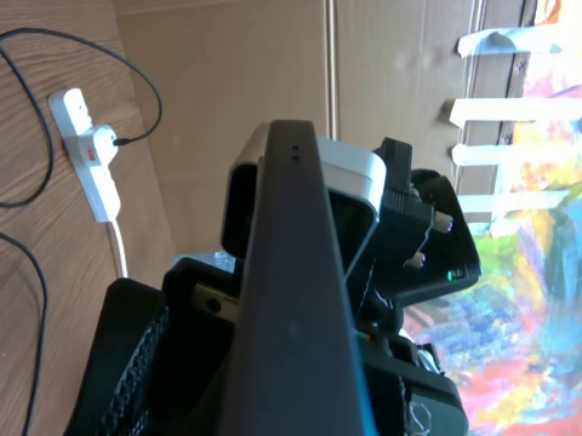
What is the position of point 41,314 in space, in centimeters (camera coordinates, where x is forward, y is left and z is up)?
(44.1, 29.5, -11.4)

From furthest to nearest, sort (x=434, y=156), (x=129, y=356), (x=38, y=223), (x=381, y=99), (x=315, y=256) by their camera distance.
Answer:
(x=434, y=156) → (x=381, y=99) → (x=38, y=223) → (x=129, y=356) → (x=315, y=256)

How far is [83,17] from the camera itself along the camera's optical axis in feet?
2.042

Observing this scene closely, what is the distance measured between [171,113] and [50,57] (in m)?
0.361

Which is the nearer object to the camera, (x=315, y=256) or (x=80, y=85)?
(x=315, y=256)

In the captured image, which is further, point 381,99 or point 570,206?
point 570,206

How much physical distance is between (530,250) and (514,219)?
0.126 meters

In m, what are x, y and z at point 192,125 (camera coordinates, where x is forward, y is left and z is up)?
(0.885, 0.227, 0.212)

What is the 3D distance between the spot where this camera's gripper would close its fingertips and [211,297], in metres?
0.060

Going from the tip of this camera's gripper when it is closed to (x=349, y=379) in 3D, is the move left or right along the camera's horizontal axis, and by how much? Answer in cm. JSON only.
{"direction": "right", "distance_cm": 1.7}

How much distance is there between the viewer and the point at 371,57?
0.851 metres

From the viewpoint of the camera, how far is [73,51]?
0.578m

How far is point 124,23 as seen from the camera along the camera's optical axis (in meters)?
0.780

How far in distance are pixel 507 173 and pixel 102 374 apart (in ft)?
3.606

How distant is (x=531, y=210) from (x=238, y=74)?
32.90 inches

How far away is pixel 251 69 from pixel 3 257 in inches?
24.17

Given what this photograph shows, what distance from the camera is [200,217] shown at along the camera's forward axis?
39.58 inches

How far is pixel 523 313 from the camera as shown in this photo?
127.1 cm

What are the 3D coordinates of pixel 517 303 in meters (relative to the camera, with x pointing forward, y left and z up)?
(1.249, -0.686, -0.261)

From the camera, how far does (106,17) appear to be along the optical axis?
28.37 inches

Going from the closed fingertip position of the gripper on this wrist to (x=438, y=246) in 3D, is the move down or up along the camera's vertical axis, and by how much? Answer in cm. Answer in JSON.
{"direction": "up", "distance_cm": 2.0}

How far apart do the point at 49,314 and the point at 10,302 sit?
71mm

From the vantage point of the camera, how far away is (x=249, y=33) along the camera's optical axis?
2.636 feet

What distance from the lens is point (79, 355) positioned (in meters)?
0.515

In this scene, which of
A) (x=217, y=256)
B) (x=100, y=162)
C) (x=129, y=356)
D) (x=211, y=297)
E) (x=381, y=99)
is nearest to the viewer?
(x=129, y=356)

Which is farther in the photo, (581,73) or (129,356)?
(581,73)

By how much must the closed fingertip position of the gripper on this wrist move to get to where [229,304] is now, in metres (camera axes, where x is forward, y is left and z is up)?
(0.056, 0.015, 0.000)
